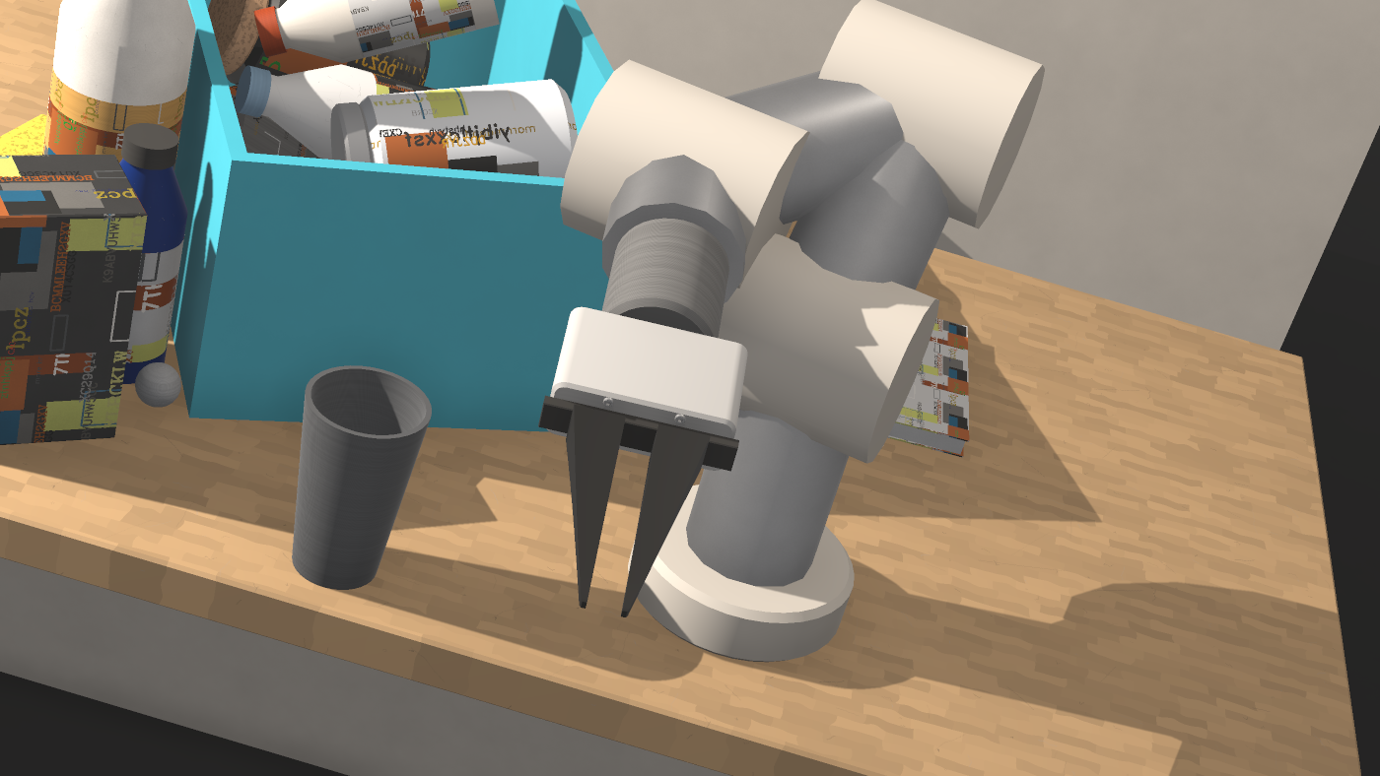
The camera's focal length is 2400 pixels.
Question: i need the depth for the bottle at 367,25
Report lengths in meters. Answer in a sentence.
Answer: The range from the camera to the bottle at 367,25 is 1.49 metres.

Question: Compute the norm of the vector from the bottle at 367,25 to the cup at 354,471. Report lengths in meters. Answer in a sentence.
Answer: The bottle at 367,25 and the cup at 354,471 are 0.38 metres apart.

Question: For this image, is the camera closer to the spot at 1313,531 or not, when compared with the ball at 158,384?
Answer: No

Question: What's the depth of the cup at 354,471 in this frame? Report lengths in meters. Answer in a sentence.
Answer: The distance from the camera to the cup at 354,471 comes out to 1.23 metres.

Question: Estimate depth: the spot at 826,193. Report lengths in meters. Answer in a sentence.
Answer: In camera coordinates, the spot at 826,193 has a depth of 1.26 metres.

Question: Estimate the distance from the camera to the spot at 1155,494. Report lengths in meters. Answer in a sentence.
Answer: From the viewpoint of this photo, the spot at 1155,494 is 1.57 metres away.

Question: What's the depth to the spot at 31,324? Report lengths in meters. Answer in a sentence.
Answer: From the lens, the spot at 31,324 is about 1.27 metres away.

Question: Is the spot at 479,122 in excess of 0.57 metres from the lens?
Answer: Yes

